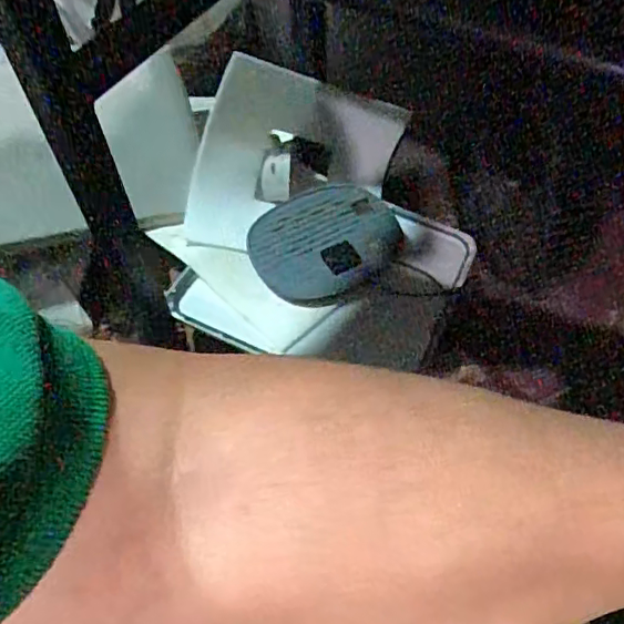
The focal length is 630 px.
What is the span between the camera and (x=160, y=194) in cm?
104.7

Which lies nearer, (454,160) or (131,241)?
(131,241)

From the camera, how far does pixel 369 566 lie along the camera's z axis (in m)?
0.18

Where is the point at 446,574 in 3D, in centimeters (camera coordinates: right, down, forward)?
(4.0, 7.7, 18.4)

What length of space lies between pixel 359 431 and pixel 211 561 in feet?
0.18

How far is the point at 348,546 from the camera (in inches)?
7.08

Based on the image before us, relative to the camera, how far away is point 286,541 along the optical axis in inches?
6.99

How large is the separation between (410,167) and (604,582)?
731 millimetres

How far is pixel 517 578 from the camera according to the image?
0.633 feet

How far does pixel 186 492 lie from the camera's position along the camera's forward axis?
172mm

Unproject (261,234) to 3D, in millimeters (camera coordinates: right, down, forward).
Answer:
(-62, -95, 774)

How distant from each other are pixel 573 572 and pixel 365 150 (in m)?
0.70

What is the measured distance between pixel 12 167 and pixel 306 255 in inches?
13.81

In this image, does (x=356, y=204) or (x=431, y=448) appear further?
(x=356, y=204)

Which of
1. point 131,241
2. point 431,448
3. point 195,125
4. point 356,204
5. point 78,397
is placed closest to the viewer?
point 78,397

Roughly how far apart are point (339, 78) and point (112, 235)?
323mm

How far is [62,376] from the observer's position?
164mm

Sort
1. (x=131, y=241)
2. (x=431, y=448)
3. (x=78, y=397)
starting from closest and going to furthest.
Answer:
(x=78, y=397), (x=431, y=448), (x=131, y=241)

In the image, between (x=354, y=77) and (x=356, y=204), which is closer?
(x=354, y=77)

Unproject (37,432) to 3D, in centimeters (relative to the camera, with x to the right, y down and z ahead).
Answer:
(-6.6, 2.9, 15.3)

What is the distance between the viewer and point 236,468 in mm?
177

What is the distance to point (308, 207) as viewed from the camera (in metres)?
0.79

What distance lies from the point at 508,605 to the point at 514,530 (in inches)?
1.00
